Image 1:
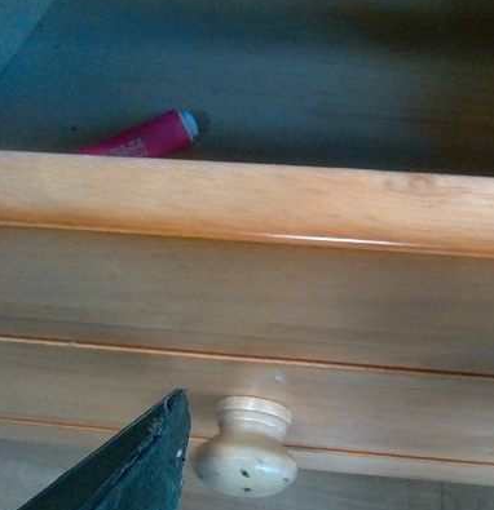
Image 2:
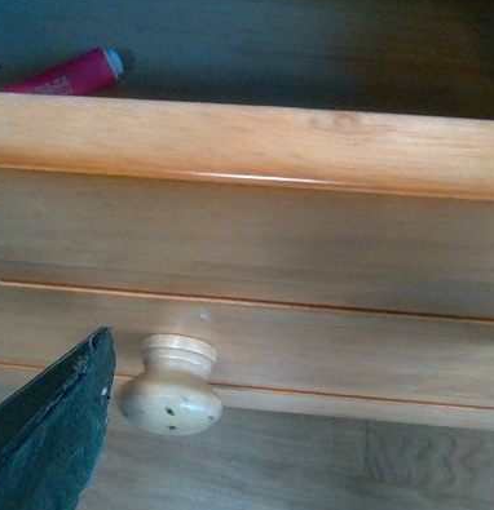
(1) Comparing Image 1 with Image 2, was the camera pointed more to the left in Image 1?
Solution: yes
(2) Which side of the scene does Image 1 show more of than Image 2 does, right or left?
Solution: left
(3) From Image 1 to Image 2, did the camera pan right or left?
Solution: right
